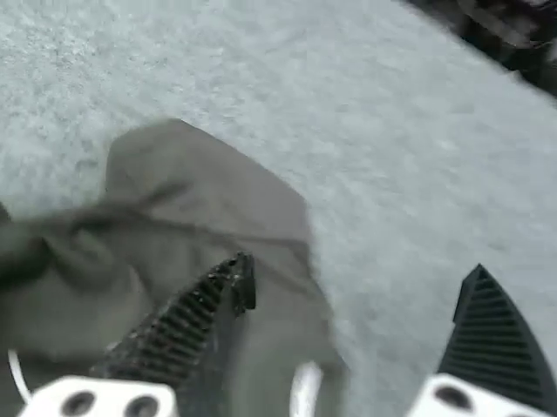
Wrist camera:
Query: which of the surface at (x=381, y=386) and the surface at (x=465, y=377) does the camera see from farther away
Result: Looks like the surface at (x=381, y=386).
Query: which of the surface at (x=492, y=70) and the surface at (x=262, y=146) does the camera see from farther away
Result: Looks like the surface at (x=492, y=70).
